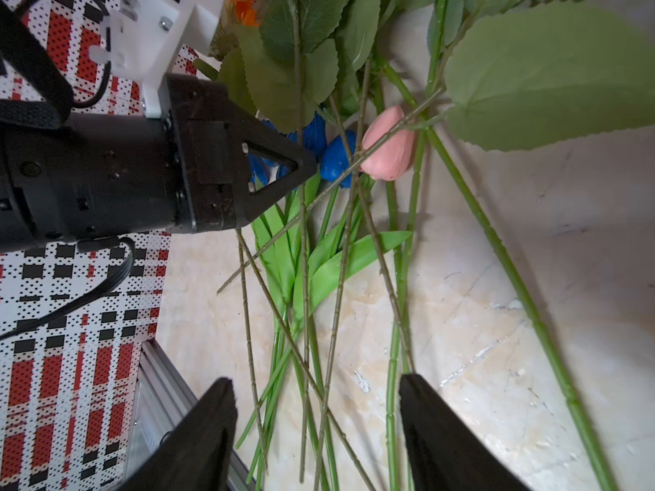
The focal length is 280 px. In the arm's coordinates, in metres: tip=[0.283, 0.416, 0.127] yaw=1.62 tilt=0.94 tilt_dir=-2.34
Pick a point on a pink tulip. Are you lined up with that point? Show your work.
Pink tulip: pixel (387, 164)
Spot straight below the gripper: (438, 349)
Gap right in the image ~ -0.014 m
Gap up in the image ~ 0.111 m
Image right, in the arm's axes = (cos(yaw), sin(yaw)) = (cos(1.62), sin(1.62)) = (-0.049, 0.999)
Image up, in the arm's axes = (-sin(yaw), cos(yaw)) = (-0.999, -0.049)
Move = gap right * image right + gap up * image up = -0.014 * (-0.049, 0.999) + 0.111 * (-0.999, -0.049) = (-0.110, -0.019) m
New position = tip + move = (0.283, 0.416) + (-0.110, -0.019) = (0.173, 0.397) m
Distance to move = sqrt((-0.110)**2 + (-0.019)**2) = 0.112 m
Lined up (within 0.02 m)? 0.112 >= 0.02, so no
